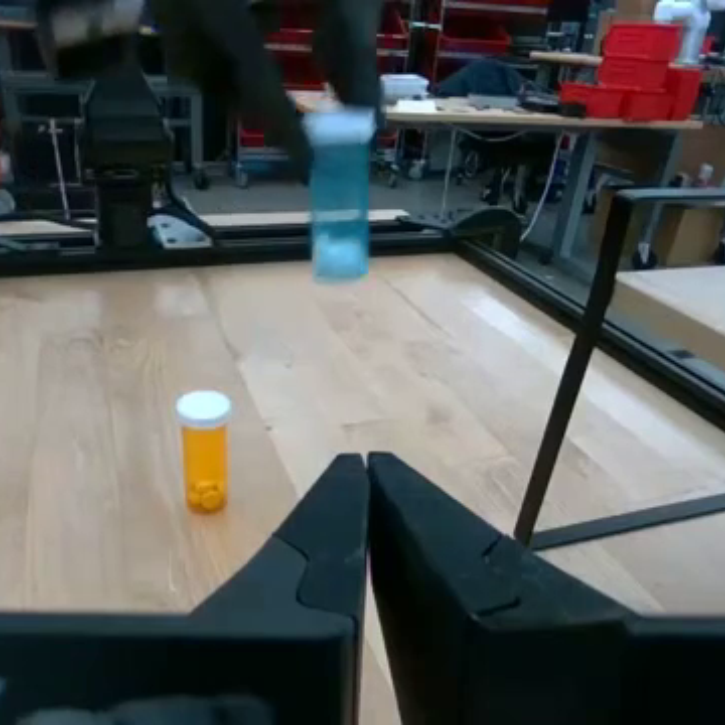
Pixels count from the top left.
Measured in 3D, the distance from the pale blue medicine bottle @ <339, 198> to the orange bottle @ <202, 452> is 5.8 in.
